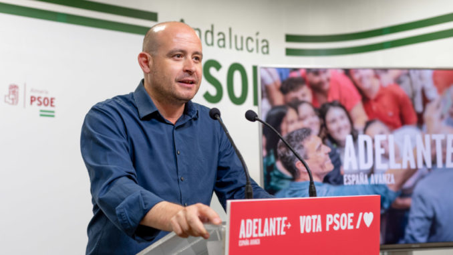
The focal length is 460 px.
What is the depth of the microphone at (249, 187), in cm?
137.5
